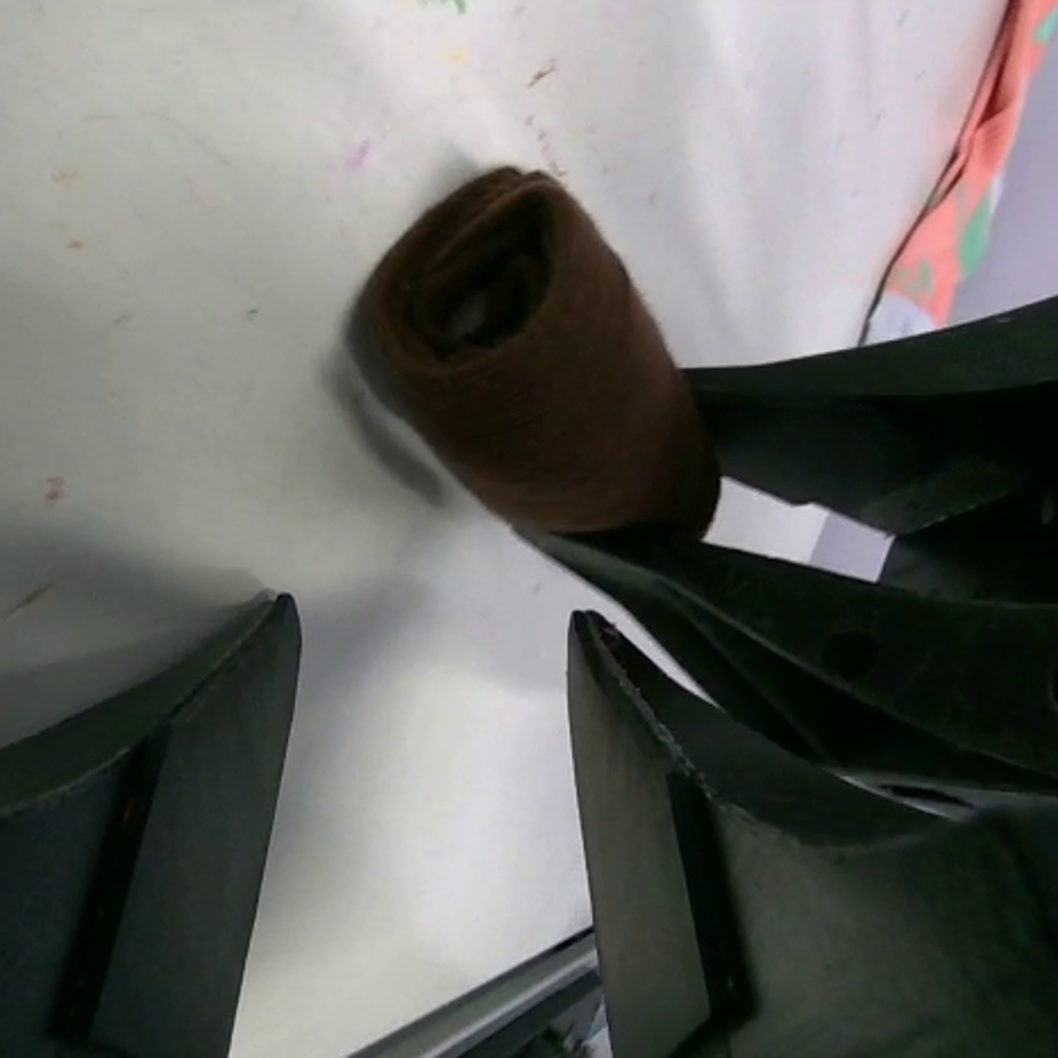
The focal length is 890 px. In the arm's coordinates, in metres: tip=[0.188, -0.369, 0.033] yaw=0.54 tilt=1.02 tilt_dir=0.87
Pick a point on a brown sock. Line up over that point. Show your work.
Brown sock: pixel (525, 359)
Where the gripper would land: (330, 579)
Error right in the image ≈ 0.008 m
Error up in the image ≈ 0.048 m
Image right, in the arm's axes = (cos(yaw), sin(yaw)) = (cos(0.54), sin(0.54)) = (0.858, 0.514)
Image up, in the arm's axes = (-sin(yaw), cos(yaw)) = (-0.514, 0.858)
Move = error right × image right + error up × image up = 0.008 × (0.858, 0.514) + 0.048 × (-0.514, 0.858) = (-0.018, 0.045) m
Target = tip + move = (0.188, -0.369) + (-0.018, 0.045) = (0.170, -0.324) m
Length of the move = √((-0.018)² + 0.045²) = 0.048 m
Lined up already (within 0.02 m)? 0.048 ≥ 0.02, so no
